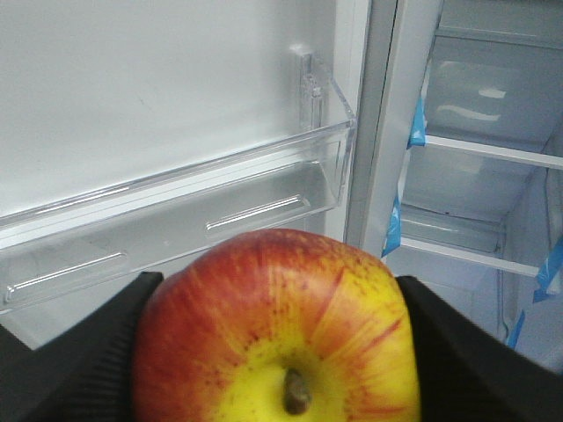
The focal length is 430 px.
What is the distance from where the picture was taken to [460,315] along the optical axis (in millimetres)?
95

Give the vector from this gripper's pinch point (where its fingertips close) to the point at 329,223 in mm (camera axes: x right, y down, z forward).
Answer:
(50, -1, 332)

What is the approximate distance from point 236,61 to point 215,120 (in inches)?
2.03

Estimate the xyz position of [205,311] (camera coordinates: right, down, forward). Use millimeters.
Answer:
(-16, 24, 90)

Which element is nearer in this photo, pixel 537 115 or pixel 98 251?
pixel 98 251

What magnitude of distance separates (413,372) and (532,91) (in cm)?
99.5

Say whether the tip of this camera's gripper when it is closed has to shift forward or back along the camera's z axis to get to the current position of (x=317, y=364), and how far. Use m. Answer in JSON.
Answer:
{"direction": "back", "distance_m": 0.029}

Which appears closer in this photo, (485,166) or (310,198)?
(310,198)

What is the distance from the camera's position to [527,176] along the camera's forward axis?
42.14 inches

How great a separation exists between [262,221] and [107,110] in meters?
0.135

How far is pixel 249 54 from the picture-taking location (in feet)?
1.039

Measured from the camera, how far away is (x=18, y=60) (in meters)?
0.265

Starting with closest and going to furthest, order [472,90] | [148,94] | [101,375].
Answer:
[101,375], [148,94], [472,90]

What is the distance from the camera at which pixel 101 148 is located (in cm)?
32.5

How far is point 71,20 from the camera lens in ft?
0.856

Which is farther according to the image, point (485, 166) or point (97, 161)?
point (485, 166)

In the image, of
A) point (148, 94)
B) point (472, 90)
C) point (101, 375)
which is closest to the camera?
point (101, 375)

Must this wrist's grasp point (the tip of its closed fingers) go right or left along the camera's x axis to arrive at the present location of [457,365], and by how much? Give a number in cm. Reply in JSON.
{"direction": "right", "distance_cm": 3.1}

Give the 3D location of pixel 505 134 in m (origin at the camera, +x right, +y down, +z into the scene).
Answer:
(0.516, -0.140, 1.016)

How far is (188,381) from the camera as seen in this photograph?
0.069 meters

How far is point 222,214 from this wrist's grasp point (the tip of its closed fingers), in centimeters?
21.4

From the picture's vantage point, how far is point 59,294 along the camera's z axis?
11.61 inches

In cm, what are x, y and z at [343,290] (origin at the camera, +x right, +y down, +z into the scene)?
(1.3, 2.0, 9.3)

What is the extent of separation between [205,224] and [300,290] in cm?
24.2

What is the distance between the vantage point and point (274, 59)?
32.6 cm

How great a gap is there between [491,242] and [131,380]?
128.0 centimetres

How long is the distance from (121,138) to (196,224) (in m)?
0.084
